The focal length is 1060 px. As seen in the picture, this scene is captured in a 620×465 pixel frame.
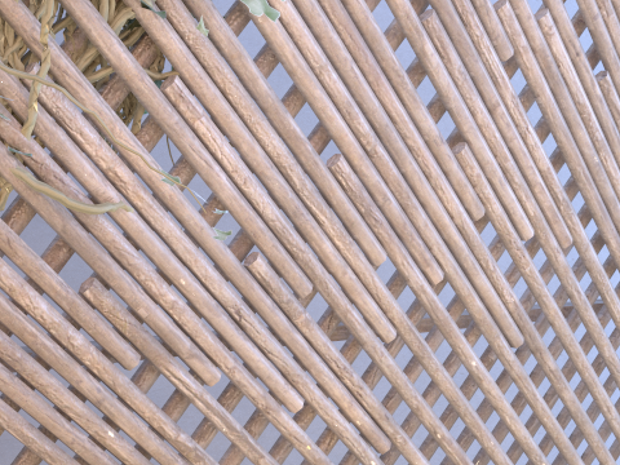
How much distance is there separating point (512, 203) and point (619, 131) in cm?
37

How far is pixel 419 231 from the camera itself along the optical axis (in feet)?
7.13

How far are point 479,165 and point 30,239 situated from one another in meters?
1.40

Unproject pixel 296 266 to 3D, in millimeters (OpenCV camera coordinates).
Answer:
(-24, 60, 1985)

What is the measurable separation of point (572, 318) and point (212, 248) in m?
1.04

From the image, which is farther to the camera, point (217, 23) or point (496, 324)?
point (496, 324)

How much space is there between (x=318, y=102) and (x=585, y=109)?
2.29ft

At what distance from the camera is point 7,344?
5.45 feet

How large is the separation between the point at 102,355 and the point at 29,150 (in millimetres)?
303

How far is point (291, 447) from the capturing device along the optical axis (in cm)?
206

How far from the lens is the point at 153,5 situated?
181 cm

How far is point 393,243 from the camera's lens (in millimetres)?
2115

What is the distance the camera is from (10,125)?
1.67 meters

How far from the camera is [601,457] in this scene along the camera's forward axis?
258 centimetres

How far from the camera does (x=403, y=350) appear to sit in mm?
3799

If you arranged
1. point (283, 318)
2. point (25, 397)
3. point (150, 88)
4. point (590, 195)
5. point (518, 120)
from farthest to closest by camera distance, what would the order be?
point (590, 195), point (518, 120), point (283, 318), point (150, 88), point (25, 397)

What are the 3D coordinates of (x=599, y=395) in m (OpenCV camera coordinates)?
(0.69, 0.36, 2.55)

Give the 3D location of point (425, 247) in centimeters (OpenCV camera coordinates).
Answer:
(22, 3, 217)

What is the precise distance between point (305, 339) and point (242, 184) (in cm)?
29

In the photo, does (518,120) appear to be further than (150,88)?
Yes

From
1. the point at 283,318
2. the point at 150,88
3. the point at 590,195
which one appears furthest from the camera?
the point at 590,195

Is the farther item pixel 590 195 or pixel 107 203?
pixel 590 195

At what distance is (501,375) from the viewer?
244 cm
